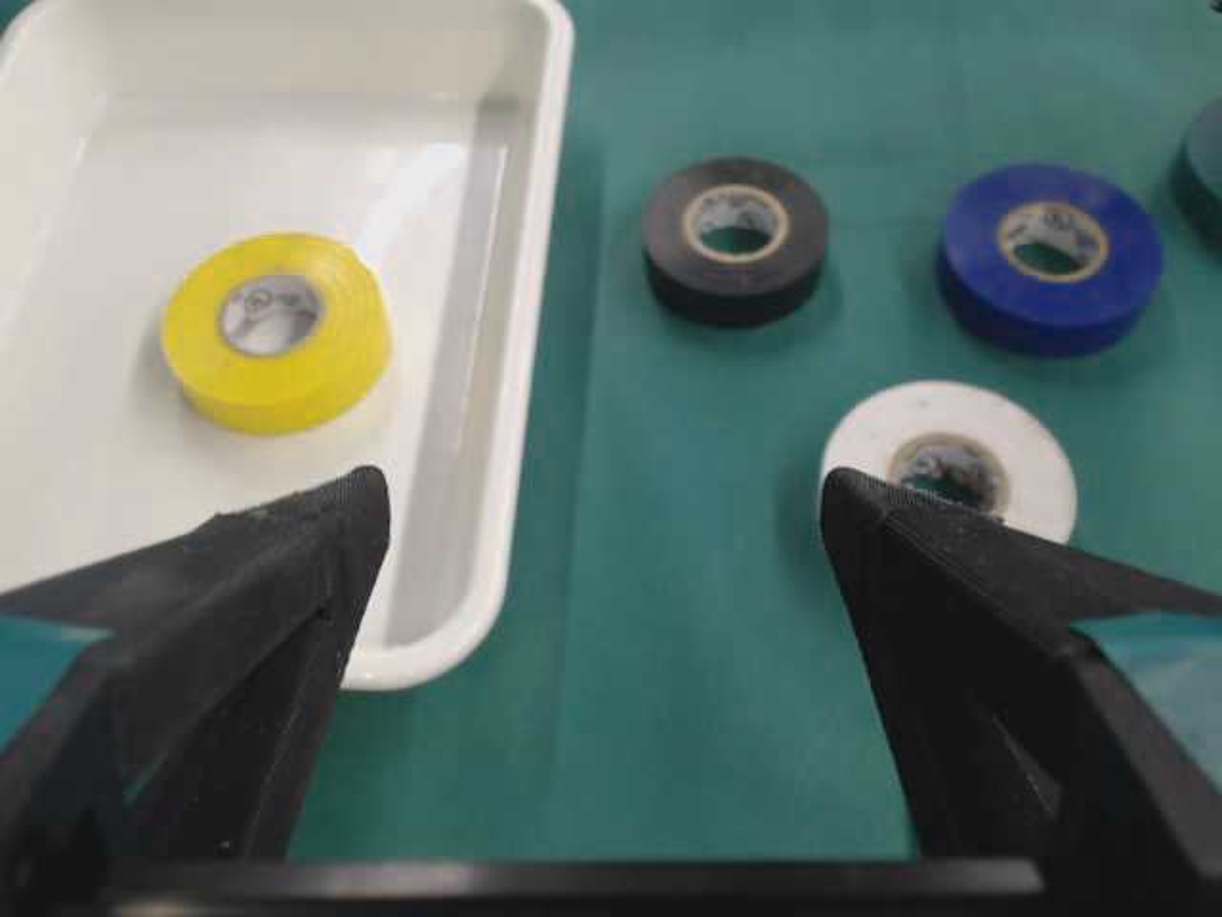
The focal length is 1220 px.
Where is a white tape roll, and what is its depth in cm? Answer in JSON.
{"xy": [951, 440], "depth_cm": 38.4}
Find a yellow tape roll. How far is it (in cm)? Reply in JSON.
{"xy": [273, 333], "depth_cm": 42.8}
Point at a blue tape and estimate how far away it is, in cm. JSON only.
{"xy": [1028, 314], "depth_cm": 40.9}
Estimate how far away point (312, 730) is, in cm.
13.8
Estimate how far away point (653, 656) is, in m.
0.367
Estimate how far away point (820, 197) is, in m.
0.441
